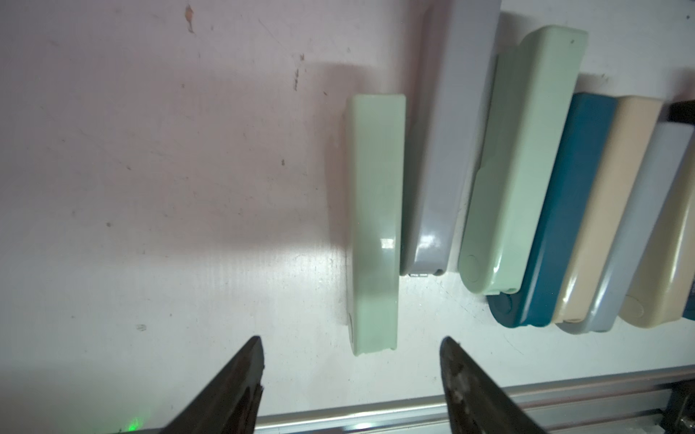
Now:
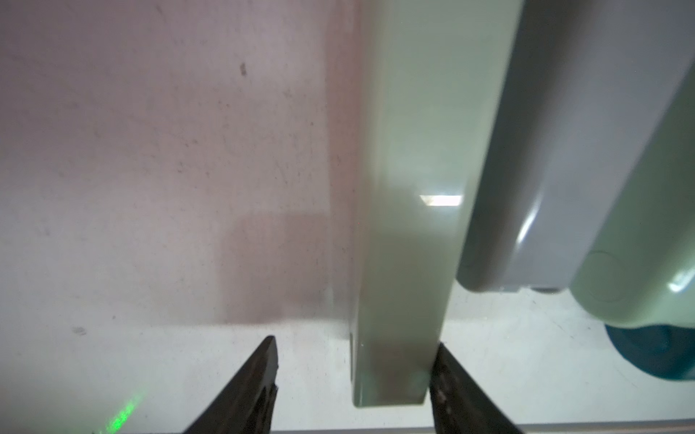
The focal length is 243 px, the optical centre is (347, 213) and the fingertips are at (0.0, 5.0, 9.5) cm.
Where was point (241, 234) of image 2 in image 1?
[271, 251]
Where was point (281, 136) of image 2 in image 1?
[300, 195]
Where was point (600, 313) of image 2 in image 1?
[474, 290]
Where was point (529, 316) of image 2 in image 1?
[446, 303]
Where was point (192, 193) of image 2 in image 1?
[244, 226]
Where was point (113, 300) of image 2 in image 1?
[174, 301]
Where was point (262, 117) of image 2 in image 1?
[290, 185]
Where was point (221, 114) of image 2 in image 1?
[268, 183]
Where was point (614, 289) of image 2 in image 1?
[475, 274]
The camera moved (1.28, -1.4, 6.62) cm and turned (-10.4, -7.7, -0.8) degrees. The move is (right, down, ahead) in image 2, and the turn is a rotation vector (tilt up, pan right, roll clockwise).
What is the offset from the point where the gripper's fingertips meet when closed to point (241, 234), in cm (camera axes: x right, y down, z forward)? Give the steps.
In image 1: (271, 251)
Lens distortion: small
Without the rotation = (271, 251) rotated by (10.4, 7.7, 0.8) degrees = (306, 205)
Disparity in x = 306 - 241 = 65 px
Pixels from centre = 306 - 347 = -41 px
Depth = (focal length · move right - pixels from centre · move ahead) / disparity = (243 · 1.28 - (-41) · 6.62) / 65 = (311.04 - (-271.42)) / 65 = 582.46 / 65 = 9.0 cm
Right of the camera = (x - centre x) · depth / focal length = (241 - 347) · 9.0 / 243 = -3.9 cm
Down from the camera = (y - centre y) · depth / focal length = (234 - 213) · 9.0 / 243 = 0.8 cm
From the fingertips = (right, down, depth) - fingertips = (-3.9, 0.8, 9.0) - (0.0, 5.0, 9.5) = (-3.9, -4.2, -0.5) cm
Would closing now pinch that exact spot? no
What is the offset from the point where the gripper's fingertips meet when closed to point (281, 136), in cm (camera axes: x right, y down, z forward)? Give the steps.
In image 1: (300, 195)
Lens distortion: small
Without the rotation = (300, 195) rotated by (10.4, 7.7, 0.8) degrees = (333, 150)
Disparity in x = 333 - 281 = 52 px
Pixels from centre = 333 - 347 = -14 px
Depth = (focal length · move right - pixels from centre · move ahead) / disparity = (243 · 1.28 - (-14) · 6.62) / 52 = (311.04 - (-92.68)) / 52 = 403.72 / 52 = 7.8 cm
Right of the camera ≈ -2.1 cm
Down from the camera ≈ -2.3 cm
From the fingertips = (right, down, depth) - fingertips = (-2.1, -2.3, 7.8) - (0.0, 5.0, 9.5) = (-2.1, -7.3, -1.7) cm
Would closing now pinch that exact spot? no
